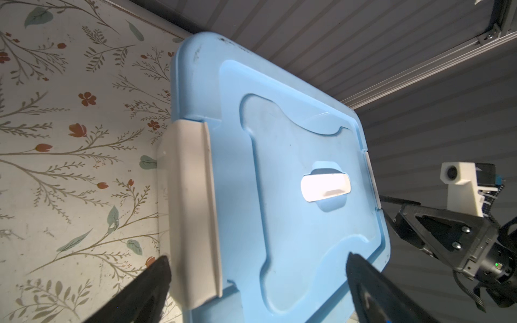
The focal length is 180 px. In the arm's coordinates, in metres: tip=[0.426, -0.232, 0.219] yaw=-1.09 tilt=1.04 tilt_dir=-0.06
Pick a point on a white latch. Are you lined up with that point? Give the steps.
White latch: at (190, 209)
Going straight down, the gripper lands at: (233, 262)
Offset right in the picture ≈ -0.031 m
Offset up in the picture ≈ 0.026 m
Picture right, in the arm's axes = (cos(yaw), sin(yaw)) = (cos(-1.09), sin(-1.09)) = (0.462, -0.887)
Picture up, in the arm's axes = (-sin(yaw), cos(yaw)) = (0.887, 0.462)
Move = offset right × picture right + offset up × picture up = -0.031 × (0.462, -0.887) + 0.026 × (0.887, 0.462) = (0.009, 0.040) m
New position = tip + move = (0.426, -0.232) + (0.009, 0.040) = (0.435, -0.192) m
Length of the move = √(0.009² + 0.040²) = 0.041 m
Lined up (within 0.02 m)? 0.041 ≥ 0.02, so no
